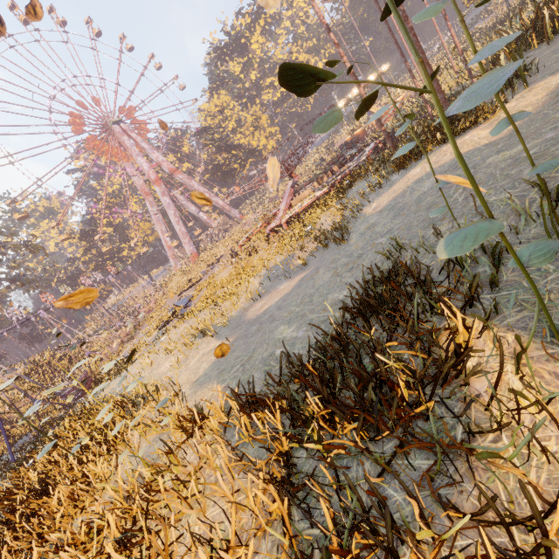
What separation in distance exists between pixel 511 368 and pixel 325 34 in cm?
9348

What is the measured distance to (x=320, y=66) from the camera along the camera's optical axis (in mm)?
71000

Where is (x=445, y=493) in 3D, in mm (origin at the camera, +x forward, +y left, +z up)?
(1662, -984, -1275)

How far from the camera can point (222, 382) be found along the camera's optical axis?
4.85 m

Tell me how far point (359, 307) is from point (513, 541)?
243 cm

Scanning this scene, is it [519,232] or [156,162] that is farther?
[156,162]

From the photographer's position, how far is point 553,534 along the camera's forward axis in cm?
117

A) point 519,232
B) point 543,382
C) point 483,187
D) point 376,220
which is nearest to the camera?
point 543,382

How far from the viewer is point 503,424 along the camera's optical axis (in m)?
1.75

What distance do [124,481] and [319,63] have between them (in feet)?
291

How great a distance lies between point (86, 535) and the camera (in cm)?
322

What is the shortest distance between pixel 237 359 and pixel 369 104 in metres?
4.70

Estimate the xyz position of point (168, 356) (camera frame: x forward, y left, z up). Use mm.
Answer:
(8742, 3483, -2418)

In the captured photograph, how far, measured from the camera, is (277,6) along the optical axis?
7.14 ft

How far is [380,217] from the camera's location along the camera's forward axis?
6855mm

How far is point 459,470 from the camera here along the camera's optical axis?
1706 mm

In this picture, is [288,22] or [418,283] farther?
[288,22]

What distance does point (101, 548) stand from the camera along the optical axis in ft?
9.60

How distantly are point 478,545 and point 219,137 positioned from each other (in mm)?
55449

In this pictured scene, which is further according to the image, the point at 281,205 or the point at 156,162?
the point at 156,162

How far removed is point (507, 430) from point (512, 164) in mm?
4472

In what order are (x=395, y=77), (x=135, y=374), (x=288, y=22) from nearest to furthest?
(x=135, y=374) < (x=288, y=22) < (x=395, y=77)

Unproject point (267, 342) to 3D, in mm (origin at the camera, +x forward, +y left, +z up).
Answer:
(5078, 214, -1151)
